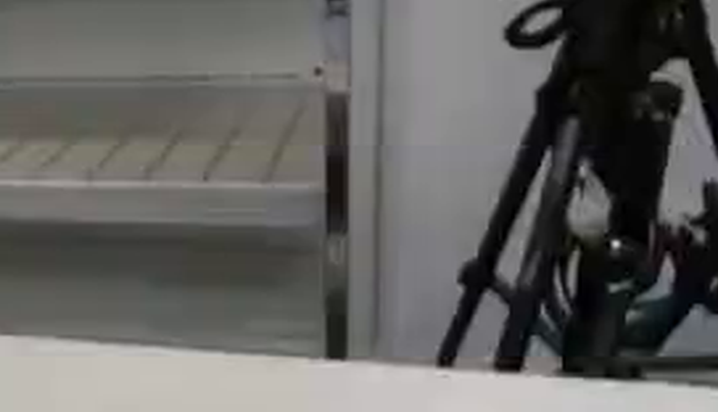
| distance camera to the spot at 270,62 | 1.117 meters |
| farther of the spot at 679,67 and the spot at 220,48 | the spot at 220,48 |
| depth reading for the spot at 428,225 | 1.208 meters |
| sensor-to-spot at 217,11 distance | 1.102 meters |
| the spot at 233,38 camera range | 1.111 meters |
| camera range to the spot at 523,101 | 1.137 meters |
